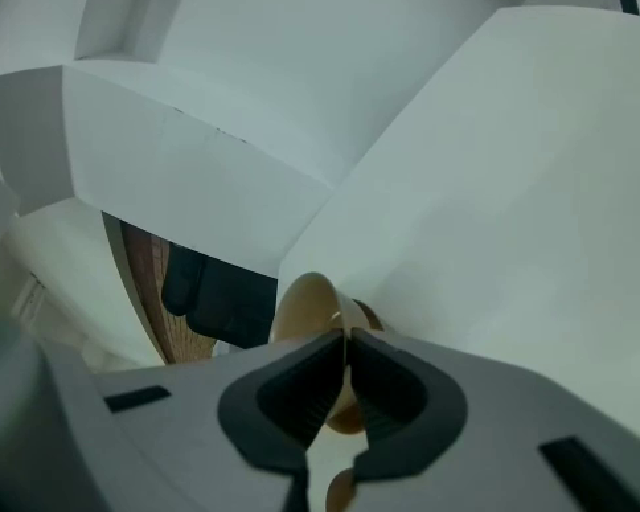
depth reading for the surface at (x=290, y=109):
30.1 cm
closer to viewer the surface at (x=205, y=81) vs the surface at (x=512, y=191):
the surface at (x=512, y=191)
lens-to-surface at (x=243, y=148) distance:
34.8 cm
